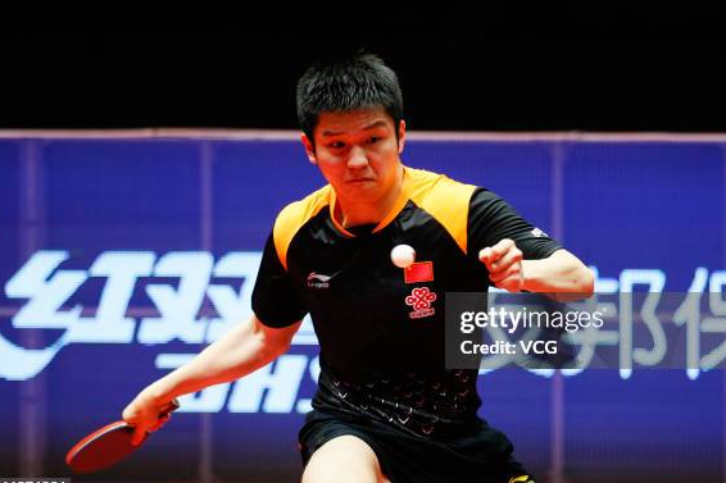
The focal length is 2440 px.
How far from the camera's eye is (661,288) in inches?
434

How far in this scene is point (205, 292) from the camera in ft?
36.6

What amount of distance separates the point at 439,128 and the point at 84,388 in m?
2.60

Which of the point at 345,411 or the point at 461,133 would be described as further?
the point at 461,133

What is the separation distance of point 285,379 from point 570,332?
4.50ft

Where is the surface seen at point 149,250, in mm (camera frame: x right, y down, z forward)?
(-987, 41, 11270)

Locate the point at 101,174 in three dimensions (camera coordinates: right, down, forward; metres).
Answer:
(-1.21, -0.31, 11.34)

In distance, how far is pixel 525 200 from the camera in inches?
442

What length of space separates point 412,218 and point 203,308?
5606 mm

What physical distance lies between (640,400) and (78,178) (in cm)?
279

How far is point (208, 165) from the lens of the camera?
1132 centimetres

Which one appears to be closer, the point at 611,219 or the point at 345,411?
the point at 345,411

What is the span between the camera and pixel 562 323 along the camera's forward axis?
8778 millimetres

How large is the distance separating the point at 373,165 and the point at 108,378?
6.09m

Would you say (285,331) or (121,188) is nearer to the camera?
(285,331)

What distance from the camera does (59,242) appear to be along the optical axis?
37.0 ft

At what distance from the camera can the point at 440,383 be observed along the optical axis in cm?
557

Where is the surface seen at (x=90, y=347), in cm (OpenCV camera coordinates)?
(-126, 49, 1128)

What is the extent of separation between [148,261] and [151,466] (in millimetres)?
971

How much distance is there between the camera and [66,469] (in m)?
11.3

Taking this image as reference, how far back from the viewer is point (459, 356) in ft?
18.4
